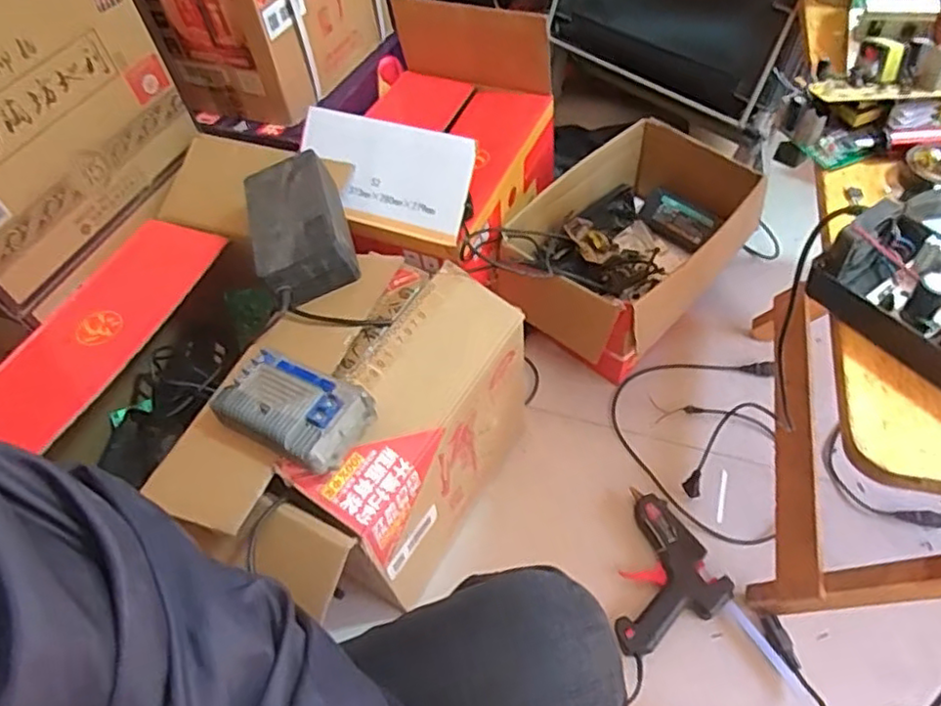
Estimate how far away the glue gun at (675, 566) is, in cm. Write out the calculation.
Edge pixels: (638, 493), (638, 659)
True size: about 22.0 cm
Size in pixels = 659 - 493 = 166 px
Focal length: about 640 px
Distance from the camera = focal length * true size / size in pixels = 640 * 22.0 / 166 = 84.8 cm
